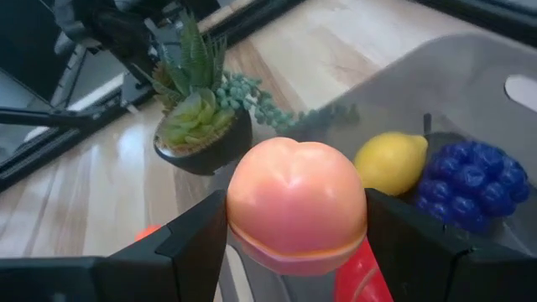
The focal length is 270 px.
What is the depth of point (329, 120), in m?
0.27
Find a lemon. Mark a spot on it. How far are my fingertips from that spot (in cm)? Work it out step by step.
Where the fingertips would meet: pixel (296, 199), depth ≈ 10.9 cm
Lemon: pixel (390, 162), depth ≈ 17.9 cm
Forward = object depth − fingertip depth = 17.9 − 10.9 = 7.0 cm
Right of the fingertips ≈ 6.9 cm
Down from the fingertips ≈ -1.2 cm
Total distance = √(forward² + right² + down²) = √(7.0² + 6.9² + (-1.2)²) = 9.9 cm
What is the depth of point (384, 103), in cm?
19.4
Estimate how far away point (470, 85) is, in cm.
17.8
